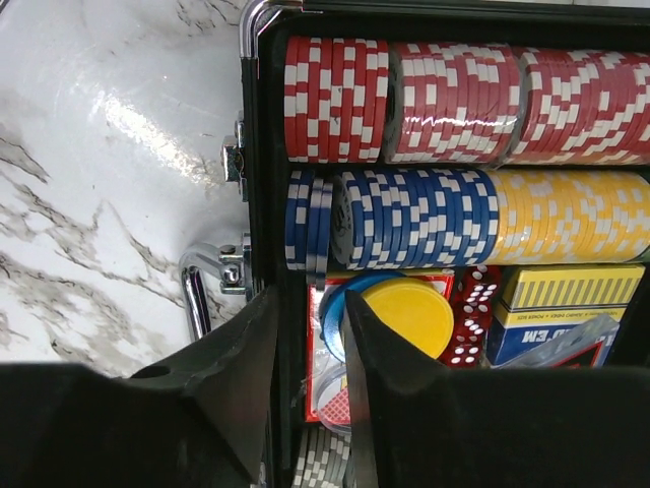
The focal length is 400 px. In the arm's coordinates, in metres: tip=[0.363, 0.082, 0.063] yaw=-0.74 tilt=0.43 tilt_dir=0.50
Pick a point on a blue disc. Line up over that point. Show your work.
Blue disc: pixel (360, 282)
Where the gripper would land: (306, 279)
Gap right in the image ≈ 0.022 m
Gap up in the image ≈ -0.002 m
Image right, in the arm's axes = (cos(yaw), sin(yaw)) = (cos(-0.74), sin(-0.74)) = (0.738, -0.674)
Image up, in the arm's axes = (-sin(yaw), cos(yaw)) = (0.674, 0.738)
Move = gap right × image right + gap up × image up = 0.022 × (0.738, -0.674) + (-0.002) × (0.674, 0.738) = (0.015, -0.016) m
New position = tip + move = (0.363, 0.082) + (0.015, -0.016) = (0.378, 0.066) m
Distance to move = √(0.015² + (-0.016)²) = 0.022 m
Lined up to begin with (within 0.02 m)? 0.022 ≥ 0.02, so no
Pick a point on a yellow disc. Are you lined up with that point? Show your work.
Yellow disc: pixel (407, 304)
Where the gripper would land: (306, 279)
Gap right in the image ≈ 0.041 m
Gap up in the image ≈ -0.010 m
Image right, in the arm's axes = (cos(yaw), sin(yaw)) = (cos(-0.74), sin(-0.74)) = (0.738, -0.674)
Image up, in the arm's axes = (-sin(yaw), cos(yaw)) = (0.674, 0.738)
Move = gap right × image right + gap up × image up = 0.041 × (0.738, -0.674) + (-0.010) × (0.674, 0.738) = (0.024, -0.035) m
New position = tip + move = (0.363, 0.082) + (0.024, -0.035) = (0.387, 0.047) m
Distance to move = √(0.024² + (-0.035)²) = 0.042 m
Lined up (within 0.02 m)? 0.042 ≥ 0.02, so no
